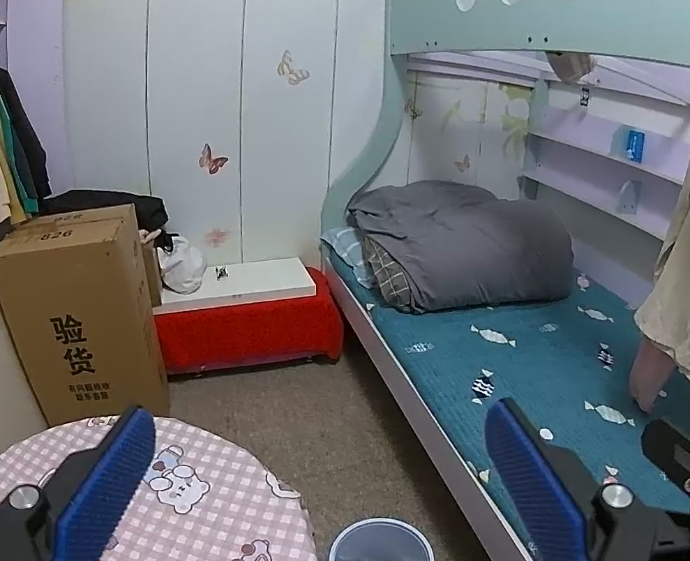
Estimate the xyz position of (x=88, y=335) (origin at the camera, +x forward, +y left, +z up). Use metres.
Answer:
(1.139, 0.784, -0.167)

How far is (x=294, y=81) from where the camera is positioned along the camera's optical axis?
169.5cm

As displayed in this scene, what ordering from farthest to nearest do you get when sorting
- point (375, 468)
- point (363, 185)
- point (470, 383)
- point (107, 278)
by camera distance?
1. point (363, 185)
2. point (375, 468)
3. point (470, 383)
4. point (107, 278)

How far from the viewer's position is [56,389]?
117.5 cm

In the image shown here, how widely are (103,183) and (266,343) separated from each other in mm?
1000

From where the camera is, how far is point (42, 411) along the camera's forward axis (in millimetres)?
1217

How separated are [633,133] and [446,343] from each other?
4.080ft

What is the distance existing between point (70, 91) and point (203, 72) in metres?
0.580

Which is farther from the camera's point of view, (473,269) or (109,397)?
(473,269)

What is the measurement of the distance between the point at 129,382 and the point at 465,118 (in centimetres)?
190.9

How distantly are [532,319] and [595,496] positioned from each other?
1.630 metres

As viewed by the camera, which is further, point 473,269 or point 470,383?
point 473,269

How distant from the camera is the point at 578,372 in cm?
125.2

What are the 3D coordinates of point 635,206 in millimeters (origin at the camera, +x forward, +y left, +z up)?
(1574, -1298, 333)

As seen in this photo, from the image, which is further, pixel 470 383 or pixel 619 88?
pixel 619 88

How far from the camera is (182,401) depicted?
1.650m

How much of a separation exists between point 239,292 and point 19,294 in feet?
2.912

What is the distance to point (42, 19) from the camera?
1142mm

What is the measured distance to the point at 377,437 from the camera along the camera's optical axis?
1.561m

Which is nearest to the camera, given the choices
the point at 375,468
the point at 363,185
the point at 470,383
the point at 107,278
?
the point at 107,278

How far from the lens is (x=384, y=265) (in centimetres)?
155.4

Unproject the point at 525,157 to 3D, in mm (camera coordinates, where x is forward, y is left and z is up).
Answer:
(2208, -1023, 694)

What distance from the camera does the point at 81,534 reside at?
0.068m
